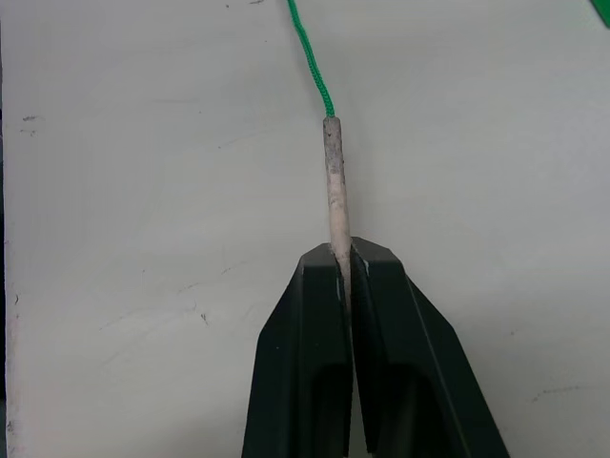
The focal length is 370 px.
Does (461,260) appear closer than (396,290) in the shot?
No

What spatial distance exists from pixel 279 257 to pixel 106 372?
0.182 ft

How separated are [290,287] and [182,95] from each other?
9.2 centimetres

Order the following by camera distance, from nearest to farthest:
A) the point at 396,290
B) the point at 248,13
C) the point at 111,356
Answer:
the point at 396,290 < the point at 111,356 < the point at 248,13

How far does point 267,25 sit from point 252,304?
103mm

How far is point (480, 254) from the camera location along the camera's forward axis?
0.109m

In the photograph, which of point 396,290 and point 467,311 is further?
point 467,311

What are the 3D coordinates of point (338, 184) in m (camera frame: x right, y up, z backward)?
(0.008, 0.010, -0.094)

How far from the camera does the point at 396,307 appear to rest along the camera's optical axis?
67 mm

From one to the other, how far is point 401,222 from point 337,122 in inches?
1.40

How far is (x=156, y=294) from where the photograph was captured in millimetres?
106

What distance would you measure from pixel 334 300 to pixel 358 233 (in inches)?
1.75

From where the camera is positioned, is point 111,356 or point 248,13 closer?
point 111,356

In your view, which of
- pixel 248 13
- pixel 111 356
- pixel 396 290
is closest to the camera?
pixel 396 290

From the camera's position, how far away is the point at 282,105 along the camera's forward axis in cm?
12.7

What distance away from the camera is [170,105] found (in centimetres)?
13.3

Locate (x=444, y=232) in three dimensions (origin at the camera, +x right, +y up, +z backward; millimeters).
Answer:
(42, -2, -112)

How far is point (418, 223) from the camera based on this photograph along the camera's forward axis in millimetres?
113

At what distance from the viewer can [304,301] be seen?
0.066m

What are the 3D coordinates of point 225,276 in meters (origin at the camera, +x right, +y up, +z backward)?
(-0.023, -0.015, -0.109)

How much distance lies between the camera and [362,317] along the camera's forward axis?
0.234 ft

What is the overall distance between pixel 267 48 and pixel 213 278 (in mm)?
85

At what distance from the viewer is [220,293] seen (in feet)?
0.351
